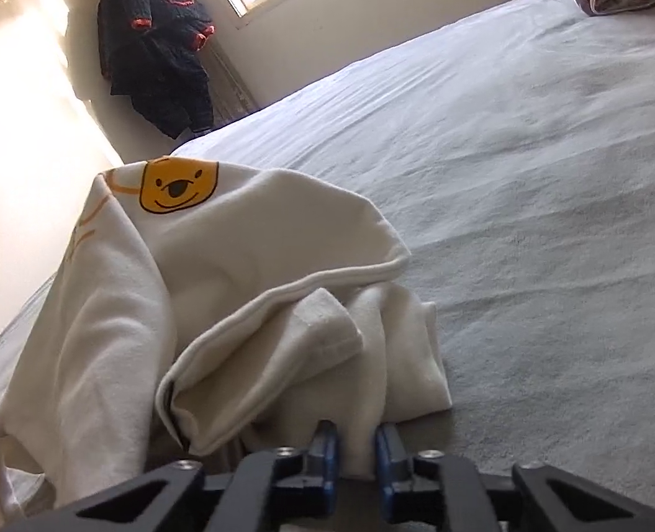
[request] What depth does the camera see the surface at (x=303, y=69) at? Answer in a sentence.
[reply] Looking through the camera, the surface at (x=303, y=69) is about 2.50 metres away.
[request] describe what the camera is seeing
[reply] A black two-fingered gripper is at a crumpled off-white garment with a yellow bear face print, lying on a bed with a grey sheet, with dark clothing hanging in the background.
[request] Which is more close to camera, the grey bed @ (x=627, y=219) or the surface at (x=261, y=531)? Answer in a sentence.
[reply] Looking at the grey bed @ (x=627, y=219) and the surface at (x=261, y=531), what sits nearer the lens is the surface at (x=261, y=531).
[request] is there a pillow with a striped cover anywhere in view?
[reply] No, there's no striped pillow in view.
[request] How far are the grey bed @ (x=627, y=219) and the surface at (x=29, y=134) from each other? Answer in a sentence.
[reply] The straight-line distance between the grey bed @ (x=627, y=219) and the surface at (x=29, y=134) is 2.41 metres.
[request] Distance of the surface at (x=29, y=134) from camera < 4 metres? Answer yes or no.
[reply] yes
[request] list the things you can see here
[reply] An off-white garment with a cartoon bear face, a bed with a grey sheet, dark clothing with red trim, a wall, part of a folded cloth-like item at the top right corner, and black gripper jaws.
